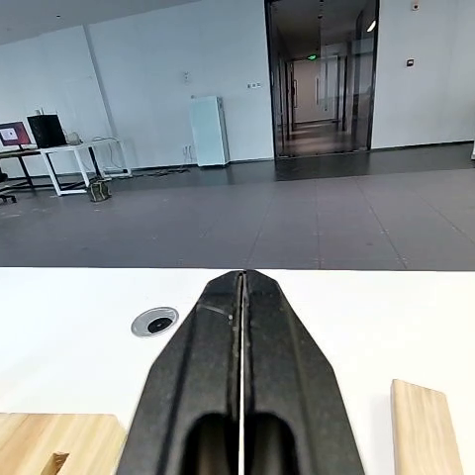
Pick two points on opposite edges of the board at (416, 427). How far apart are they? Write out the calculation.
True size ≈ 4.2 cm
Opposite edges: (393, 429), (452, 426)
Apparent size = √((452 − 393)² + (429 − 426)²) = 59 px
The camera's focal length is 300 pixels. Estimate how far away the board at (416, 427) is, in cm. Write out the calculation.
Distance = focal length × true size / apparent size = 300 × 4.2 / 59 = 21.4 cm
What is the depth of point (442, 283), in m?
0.372
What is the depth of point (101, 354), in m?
0.323
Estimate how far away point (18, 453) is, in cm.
20.3
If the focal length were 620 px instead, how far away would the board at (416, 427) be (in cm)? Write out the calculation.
Distance = focal length × true size / apparent size = 620 × 4.2 / 59 = 44.1 cm
